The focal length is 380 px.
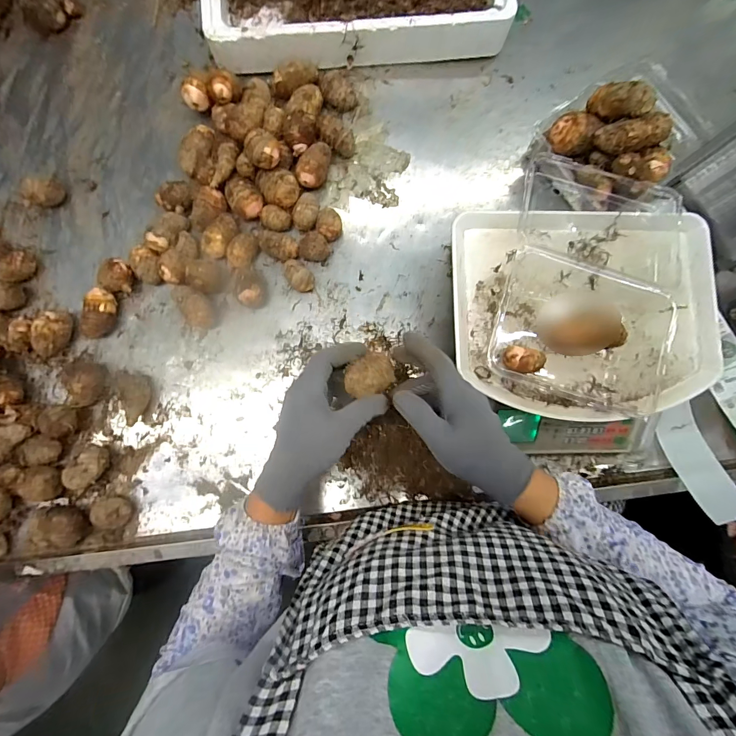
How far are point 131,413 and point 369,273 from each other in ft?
1.22

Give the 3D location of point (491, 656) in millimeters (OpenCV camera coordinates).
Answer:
(67, 157, 212)

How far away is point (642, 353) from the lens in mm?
429

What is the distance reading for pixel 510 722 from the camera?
0.590 feet

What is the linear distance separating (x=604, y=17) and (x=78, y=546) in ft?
3.78

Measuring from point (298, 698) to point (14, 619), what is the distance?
0.49 meters

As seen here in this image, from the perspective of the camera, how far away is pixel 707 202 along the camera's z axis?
1.677 feet

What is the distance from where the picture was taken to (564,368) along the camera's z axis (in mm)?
433

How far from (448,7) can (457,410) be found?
59.2cm

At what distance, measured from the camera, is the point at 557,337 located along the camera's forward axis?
431mm

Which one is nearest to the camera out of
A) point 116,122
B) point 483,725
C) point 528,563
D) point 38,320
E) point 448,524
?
point 483,725

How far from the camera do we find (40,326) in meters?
0.49

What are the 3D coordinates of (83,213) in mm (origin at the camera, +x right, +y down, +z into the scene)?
(-420, -229, 554)

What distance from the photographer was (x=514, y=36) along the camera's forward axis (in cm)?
61.8

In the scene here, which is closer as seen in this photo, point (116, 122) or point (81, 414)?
point (81, 414)

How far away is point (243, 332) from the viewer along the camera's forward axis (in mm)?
538

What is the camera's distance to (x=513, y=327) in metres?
0.43

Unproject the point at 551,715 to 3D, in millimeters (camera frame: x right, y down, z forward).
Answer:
(85, 162, 183)

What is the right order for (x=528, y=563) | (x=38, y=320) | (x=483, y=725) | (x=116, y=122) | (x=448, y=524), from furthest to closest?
1. (x=116, y=122)
2. (x=38, y=320)
3. (x=448, y=524)
4. (x=528, y=563)
5. (x=483, y=725)

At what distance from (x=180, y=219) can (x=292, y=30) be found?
1.010ft

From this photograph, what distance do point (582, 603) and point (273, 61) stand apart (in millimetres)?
719

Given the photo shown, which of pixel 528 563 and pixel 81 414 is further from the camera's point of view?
pixel 81 414
